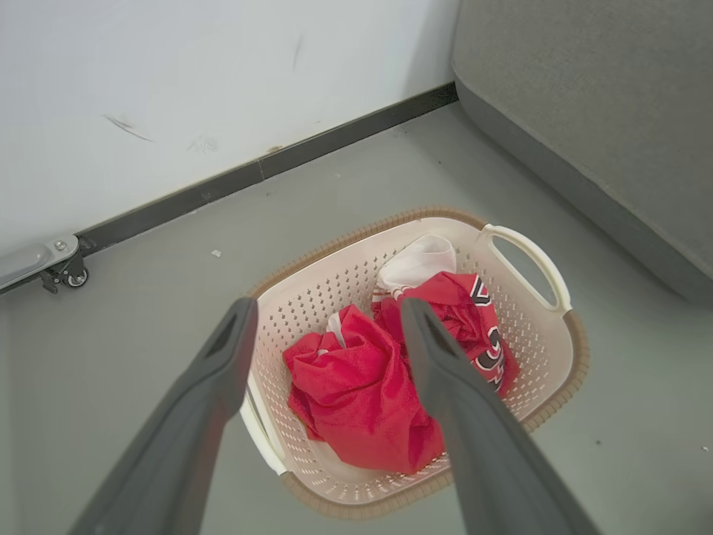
Work out how far the clothing at (360,386) is from the camera's viewpoint. Answer in millimeters. Just the number.
364
Answer this for the image: the spot at pixel (158,82) closer to the camera than the spot at pixel (399,129)? Return a boolean.
True
please estimate depth for the spot at pixel (373,369)
Answer in millimeters. Just the number.
366
What's the distance from my viewpoint to the spot at pixel (572,368) in millimeters? Just the number.
308
What's the z-distance of the spot at pixel (62,419) from the camera in millimeters? Just the number.
423
